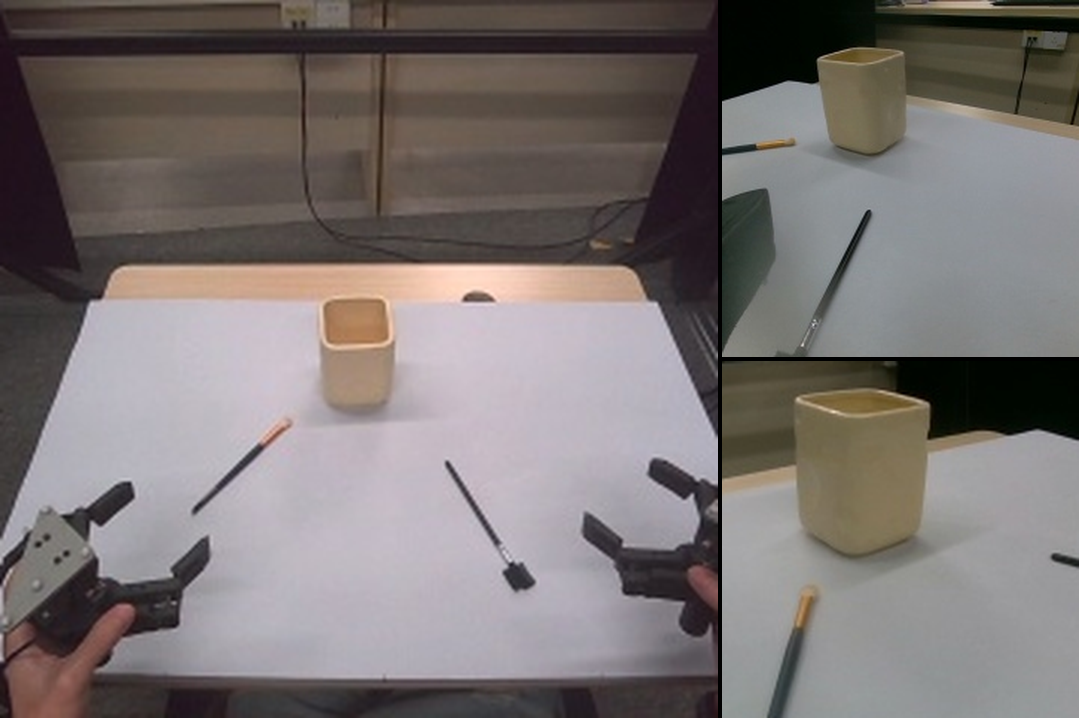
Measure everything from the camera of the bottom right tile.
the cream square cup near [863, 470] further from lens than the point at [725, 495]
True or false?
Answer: false
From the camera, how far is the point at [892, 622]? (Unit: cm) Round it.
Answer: 30 cm
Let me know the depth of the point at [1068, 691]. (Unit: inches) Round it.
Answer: 10 in
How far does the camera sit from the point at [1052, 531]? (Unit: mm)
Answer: 435 mm
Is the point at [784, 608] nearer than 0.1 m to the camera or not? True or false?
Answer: false
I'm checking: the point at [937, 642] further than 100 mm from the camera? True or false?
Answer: true
